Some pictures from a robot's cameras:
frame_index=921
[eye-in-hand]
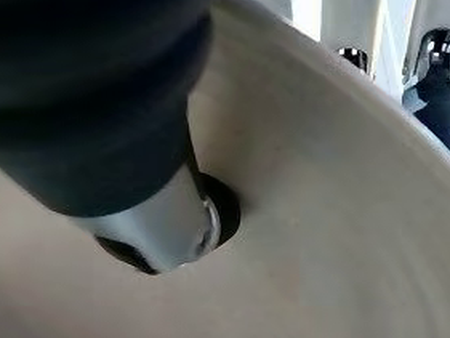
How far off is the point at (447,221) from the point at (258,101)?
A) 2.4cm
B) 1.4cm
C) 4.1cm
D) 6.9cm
C)
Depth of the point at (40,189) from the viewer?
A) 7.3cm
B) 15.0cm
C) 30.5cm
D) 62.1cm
A)
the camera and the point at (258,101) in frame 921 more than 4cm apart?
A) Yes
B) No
A)
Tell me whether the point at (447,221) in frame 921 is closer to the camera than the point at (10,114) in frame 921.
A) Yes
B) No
B)
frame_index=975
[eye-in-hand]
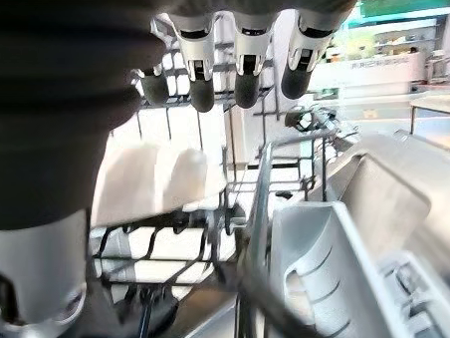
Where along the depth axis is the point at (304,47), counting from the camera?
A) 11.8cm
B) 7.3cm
A)
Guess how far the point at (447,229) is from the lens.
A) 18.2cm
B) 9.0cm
A)
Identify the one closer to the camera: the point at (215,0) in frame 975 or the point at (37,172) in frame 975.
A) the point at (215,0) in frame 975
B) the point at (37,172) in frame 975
B)
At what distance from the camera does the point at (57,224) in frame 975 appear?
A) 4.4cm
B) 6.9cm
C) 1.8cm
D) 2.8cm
B)
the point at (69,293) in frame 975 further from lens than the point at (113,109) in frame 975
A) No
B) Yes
B)
